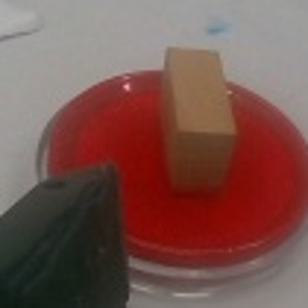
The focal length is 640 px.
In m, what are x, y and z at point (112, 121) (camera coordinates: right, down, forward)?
(-0.011, -0.009, 0.195)

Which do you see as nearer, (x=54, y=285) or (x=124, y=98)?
(x=54, y=285)

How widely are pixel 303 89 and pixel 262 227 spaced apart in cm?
8.9

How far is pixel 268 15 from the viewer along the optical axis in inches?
10.90

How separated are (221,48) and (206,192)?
9.6 centimetres

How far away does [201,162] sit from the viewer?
166 mm

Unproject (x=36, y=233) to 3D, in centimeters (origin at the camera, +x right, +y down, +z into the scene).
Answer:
(-1.3, 0.9, 8.0)

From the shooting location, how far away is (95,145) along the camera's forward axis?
0.617ft

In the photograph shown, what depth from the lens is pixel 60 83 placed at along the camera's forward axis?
0.742 ft

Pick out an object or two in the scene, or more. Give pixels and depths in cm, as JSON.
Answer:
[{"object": "small wooden stamp block", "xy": [195, 118], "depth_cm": 16.3}]

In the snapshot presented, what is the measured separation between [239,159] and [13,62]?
88mm

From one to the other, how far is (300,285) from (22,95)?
108 millimetres

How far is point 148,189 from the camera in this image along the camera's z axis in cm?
17.7

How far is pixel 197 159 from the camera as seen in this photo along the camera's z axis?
166mm

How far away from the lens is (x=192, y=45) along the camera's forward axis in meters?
0.25

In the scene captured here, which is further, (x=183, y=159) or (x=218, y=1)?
(x=218, y=1)

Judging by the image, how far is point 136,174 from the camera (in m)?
0.18

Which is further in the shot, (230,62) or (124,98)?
(230,62)
